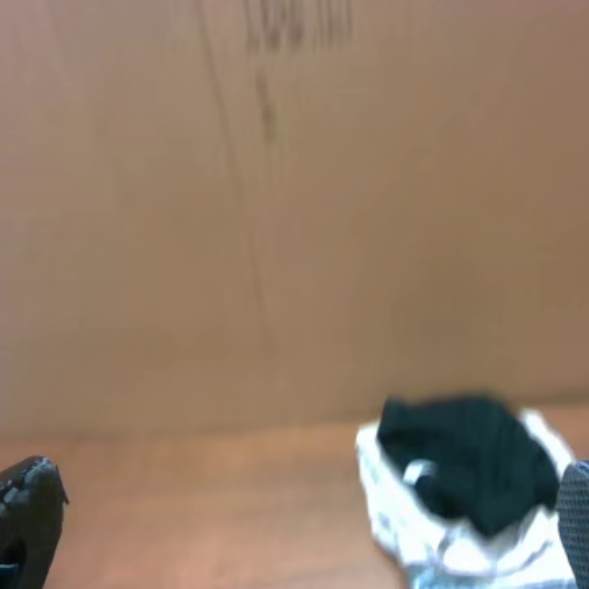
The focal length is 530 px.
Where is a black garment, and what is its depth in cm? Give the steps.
Position in the image: (490, 481)
Endpoints: (426, 403), (518, 520)
Apparent size = √((518 − 426)² + (520 − 403)²) = 149 px
Actual size ≈ 18.4 cm
Distance = focal length × actual size ÷ apparent size = 530 × 18.4 ÷ 149 = 65.4 cm
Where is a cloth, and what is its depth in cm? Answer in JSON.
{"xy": [447, 557], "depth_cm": 61.3}
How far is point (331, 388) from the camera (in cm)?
87.5
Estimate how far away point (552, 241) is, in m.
0.71
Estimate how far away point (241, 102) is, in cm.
59.1
